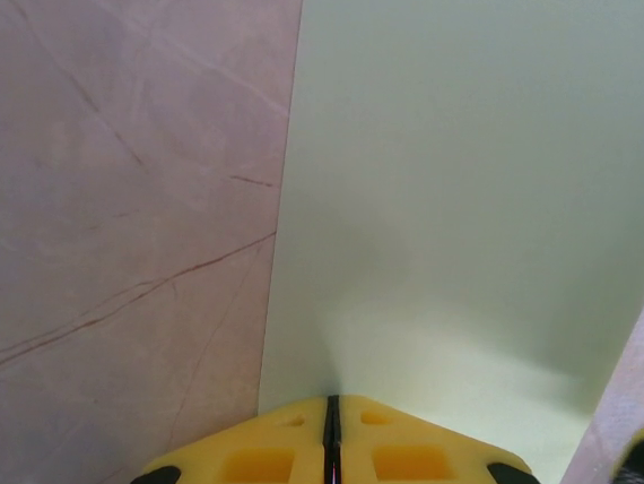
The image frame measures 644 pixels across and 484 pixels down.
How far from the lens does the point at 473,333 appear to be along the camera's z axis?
0.115m

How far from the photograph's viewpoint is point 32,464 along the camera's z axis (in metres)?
0.060

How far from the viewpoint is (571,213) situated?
0.122 m

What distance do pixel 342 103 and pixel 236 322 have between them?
0.124 feet

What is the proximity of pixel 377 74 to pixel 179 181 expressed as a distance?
3.4 cm

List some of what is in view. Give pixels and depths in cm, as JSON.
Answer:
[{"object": "sheet", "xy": [480, 180], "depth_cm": 9.2}]

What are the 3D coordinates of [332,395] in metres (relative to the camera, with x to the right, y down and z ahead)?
(0.002, 0.030, 0.088)

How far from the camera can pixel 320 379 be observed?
0.087 m

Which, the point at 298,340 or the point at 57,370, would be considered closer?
the point at 57,370

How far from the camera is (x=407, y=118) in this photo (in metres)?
0.074

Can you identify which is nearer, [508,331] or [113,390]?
[113,390]

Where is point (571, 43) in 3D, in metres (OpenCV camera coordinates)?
(0.052, -0.041, 0.092)

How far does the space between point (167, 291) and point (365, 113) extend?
0.131ft

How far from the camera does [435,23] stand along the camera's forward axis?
2.75 inches

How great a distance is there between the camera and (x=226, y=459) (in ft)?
0.216

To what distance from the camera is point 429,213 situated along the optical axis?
87 mm

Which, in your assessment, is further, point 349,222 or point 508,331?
point 508,331

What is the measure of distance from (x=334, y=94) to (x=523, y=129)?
50mm
